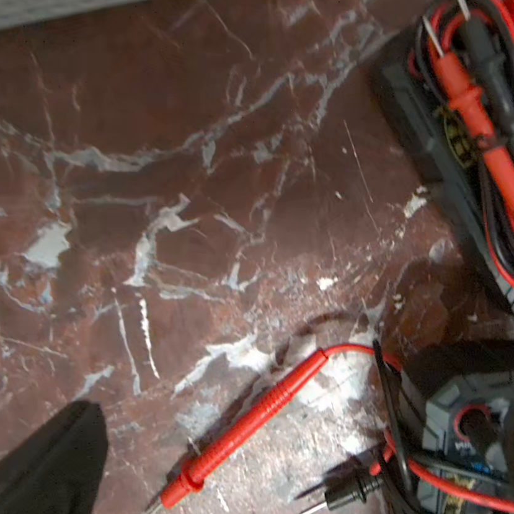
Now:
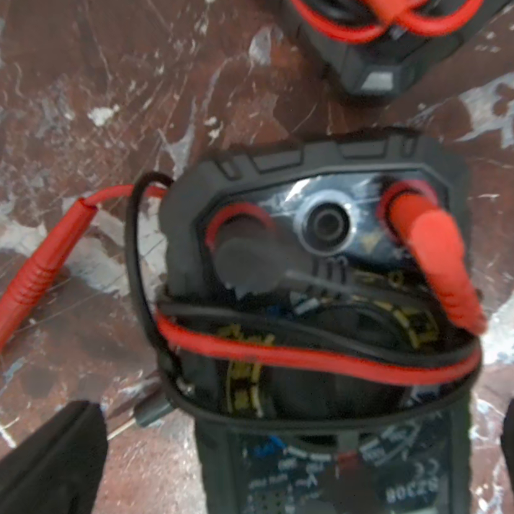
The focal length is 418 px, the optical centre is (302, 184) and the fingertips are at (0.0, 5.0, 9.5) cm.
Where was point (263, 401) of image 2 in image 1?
out of view
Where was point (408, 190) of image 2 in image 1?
out of view
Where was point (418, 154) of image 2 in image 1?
out of view
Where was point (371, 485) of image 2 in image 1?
out of view
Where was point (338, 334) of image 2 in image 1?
[506, 483]
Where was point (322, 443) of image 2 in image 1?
out of view
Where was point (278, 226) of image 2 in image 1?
[491, 417]
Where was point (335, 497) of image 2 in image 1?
out of view
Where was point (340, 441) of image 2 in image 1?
out of view
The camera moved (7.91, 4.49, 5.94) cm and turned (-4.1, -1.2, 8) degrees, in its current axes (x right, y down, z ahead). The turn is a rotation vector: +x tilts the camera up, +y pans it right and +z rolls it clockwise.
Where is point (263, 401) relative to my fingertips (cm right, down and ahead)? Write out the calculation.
Match in image 1: out of view, so can't triangulate
Estimated depth ≈ 8.8 cm
Right of the camera ≈ -0.8 cm
Down from the camera ≈ 4.3 cm
Offset = (right, down, depth) - fingertips = (-0.8, 4.3, 8.8) - (0.0, 5.0, 9.5) = (-0.8, -0.7, -0.7) cm
Is that point where the fingertips would close? yes
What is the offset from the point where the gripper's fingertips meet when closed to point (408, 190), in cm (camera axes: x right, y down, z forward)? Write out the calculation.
Match in image 1: out of view, so can't triangulate
Estimated depth ≈ 8.5 cm
Right of the camera = (x - centre x) * depth / focal length = (408 - 302) * 8.5 / 418 = 2.2 cm
Down from the camera = (y - centre y) * depth / focal length = (190 - 184) * 8.5 / 418 = 0.1 cm
Offset = (right, down, depth) - fingertips = (2.2, 0.1, 8.5) - (0.0, 5.0, 9.5) = (2.2, -4.9, -1.0) cm
Is that point where the fingertips would close? no
